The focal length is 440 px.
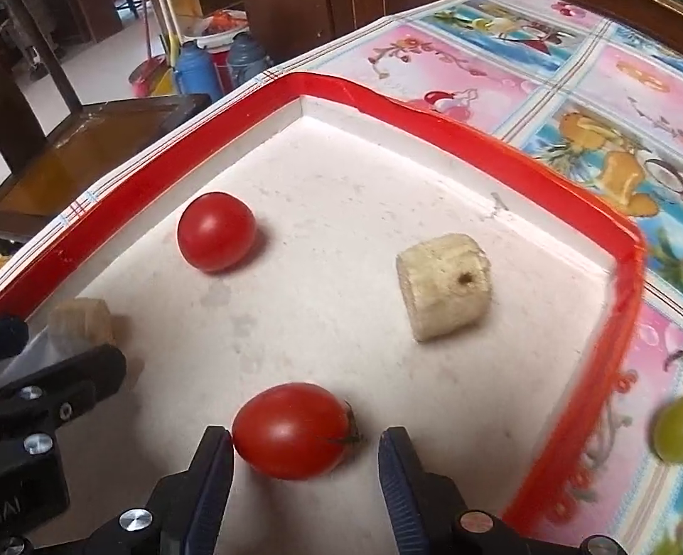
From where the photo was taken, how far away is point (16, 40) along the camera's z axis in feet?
7.495

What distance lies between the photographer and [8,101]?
0.645 meters

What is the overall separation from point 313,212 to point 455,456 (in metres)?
0.119

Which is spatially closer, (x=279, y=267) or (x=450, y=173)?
(x=279, y=267)

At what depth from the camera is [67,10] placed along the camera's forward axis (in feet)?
8.054

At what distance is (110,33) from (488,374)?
3.769m

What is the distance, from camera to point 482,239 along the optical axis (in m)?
0.182

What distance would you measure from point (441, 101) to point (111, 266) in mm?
212

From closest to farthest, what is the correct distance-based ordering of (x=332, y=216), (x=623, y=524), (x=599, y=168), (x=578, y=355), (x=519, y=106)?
(x=623, y=524) → (x=578, y=355) → (x=332, y=216) → (x=599, y=168) → (x=519, y=106)

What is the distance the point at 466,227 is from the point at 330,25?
1301mm

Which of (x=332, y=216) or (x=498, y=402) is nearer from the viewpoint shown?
(x=498, y=402)

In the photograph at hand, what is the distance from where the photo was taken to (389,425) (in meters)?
0.136

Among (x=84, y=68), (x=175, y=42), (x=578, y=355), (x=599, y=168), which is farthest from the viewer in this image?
(x=84, y=68)

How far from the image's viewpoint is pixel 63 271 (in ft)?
0.548

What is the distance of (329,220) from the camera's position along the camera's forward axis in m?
0.191

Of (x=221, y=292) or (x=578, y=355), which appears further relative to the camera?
(x=221, y=292)

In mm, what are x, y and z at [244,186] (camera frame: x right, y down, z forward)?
(-47, -45, 209)

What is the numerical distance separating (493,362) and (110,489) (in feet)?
0.469

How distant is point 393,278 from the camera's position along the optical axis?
0.561ft

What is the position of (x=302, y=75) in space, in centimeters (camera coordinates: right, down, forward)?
(-1.9, -11.0, 21.9)

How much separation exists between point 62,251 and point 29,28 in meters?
0.914

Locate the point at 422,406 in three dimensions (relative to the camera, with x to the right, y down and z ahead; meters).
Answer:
(0.027, 0.042, 0.139)

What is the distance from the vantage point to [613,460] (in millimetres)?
124
